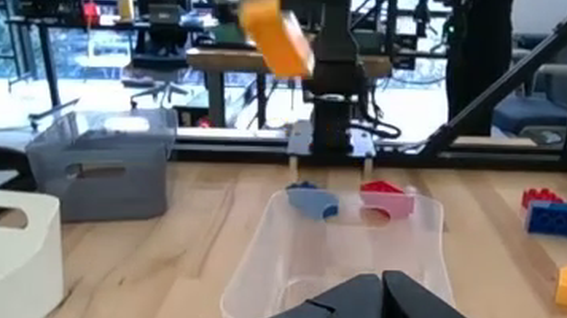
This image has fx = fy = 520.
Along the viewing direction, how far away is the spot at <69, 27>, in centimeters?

394.1 cm.

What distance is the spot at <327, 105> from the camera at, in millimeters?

747 mm.

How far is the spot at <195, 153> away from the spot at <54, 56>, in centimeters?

407.8 cm.

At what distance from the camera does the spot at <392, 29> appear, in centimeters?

221.2 cm.

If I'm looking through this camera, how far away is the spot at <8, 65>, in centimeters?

474.6 cm.

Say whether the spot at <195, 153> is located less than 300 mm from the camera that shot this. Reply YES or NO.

NO.

